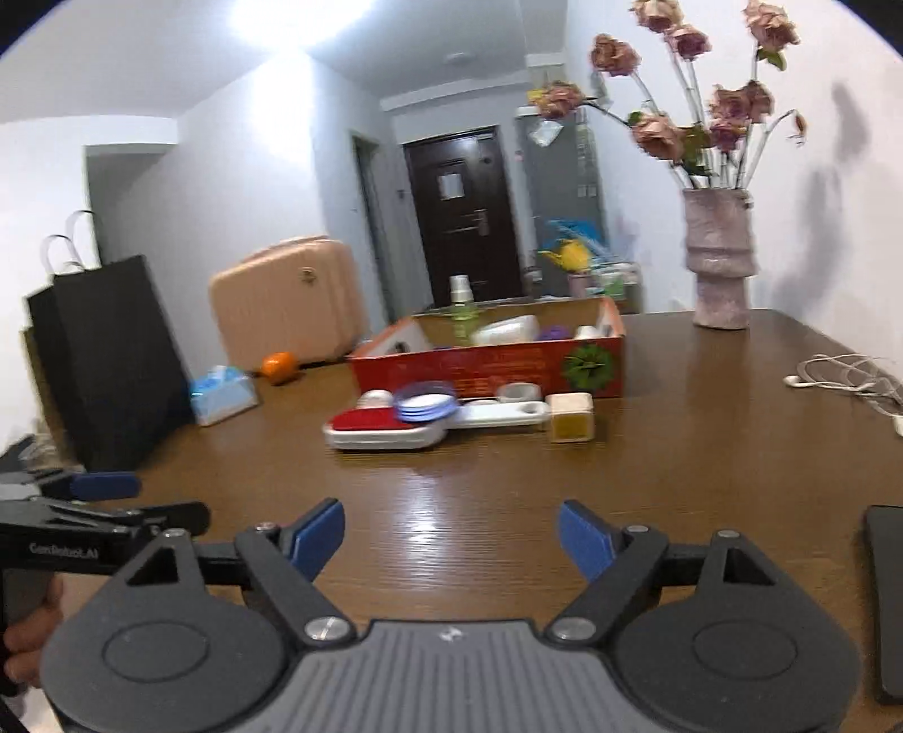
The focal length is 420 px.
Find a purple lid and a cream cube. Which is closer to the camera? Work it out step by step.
Purple lid: pixel (424, 402), depth ≈ 43.4 cm
Cream cube: pixel (571, 416), depth ≈ 37.0 cm
Compare the depths: 37.0 < 43.4
Closer: cream cube
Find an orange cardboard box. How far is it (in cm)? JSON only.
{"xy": [491, 364], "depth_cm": 46.9}
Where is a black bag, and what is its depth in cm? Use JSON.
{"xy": [112, 361], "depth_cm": 50.1}
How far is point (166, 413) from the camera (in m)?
0.61
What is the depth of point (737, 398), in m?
0.39
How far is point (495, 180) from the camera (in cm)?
440.1
